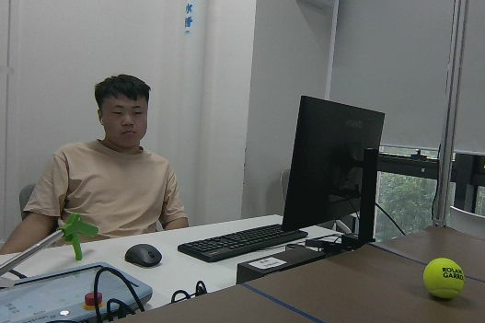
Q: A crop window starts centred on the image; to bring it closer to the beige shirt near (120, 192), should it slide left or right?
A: left
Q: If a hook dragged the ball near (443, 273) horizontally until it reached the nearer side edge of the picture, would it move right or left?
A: right
